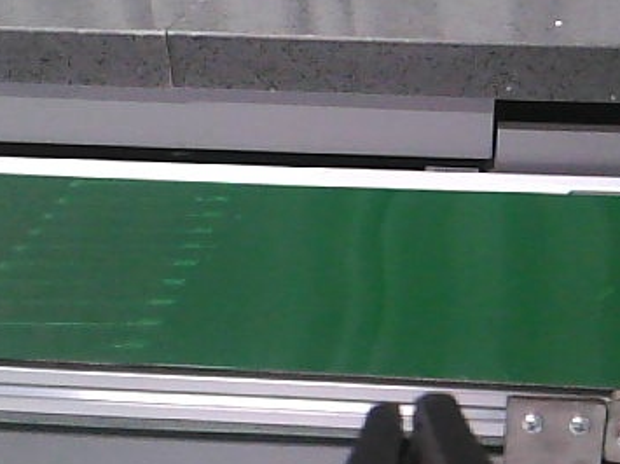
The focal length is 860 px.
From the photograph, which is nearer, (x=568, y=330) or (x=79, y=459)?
(x=568, y=330)

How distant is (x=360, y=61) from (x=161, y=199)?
8.01 inches

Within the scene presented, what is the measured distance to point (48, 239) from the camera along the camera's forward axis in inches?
15.44

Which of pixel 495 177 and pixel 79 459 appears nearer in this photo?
pixel 79 459

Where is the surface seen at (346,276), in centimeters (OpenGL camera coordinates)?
(1.5, -1.8, -35.4)

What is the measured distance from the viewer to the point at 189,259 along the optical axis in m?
0.371

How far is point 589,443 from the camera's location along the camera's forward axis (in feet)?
0.941

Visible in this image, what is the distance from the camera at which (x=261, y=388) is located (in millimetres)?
302

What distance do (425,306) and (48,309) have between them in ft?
0.473

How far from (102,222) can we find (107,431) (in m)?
0.101

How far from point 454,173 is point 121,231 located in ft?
0.919

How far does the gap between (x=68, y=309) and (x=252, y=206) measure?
0.104 metres

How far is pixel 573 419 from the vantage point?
284mm

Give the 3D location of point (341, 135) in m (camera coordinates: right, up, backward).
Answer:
(0.022, 0.069, -0.612)

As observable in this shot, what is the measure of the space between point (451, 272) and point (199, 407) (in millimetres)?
115

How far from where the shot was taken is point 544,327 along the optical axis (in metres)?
0.314

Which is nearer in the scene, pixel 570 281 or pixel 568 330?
pixel 568 330

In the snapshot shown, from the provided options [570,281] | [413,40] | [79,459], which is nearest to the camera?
[570,281]

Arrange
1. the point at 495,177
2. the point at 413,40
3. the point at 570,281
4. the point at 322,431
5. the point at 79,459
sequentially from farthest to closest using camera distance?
the point at 495,177 > the point at 413,40 > the point at 79,459 > the point at 570,281 > the point at 322,431

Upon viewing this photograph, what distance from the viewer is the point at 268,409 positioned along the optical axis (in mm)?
306

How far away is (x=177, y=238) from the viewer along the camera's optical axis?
0.389 meters

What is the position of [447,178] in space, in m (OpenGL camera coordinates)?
(0.096, 0.037, -0.595)

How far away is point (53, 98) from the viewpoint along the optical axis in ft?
2.084
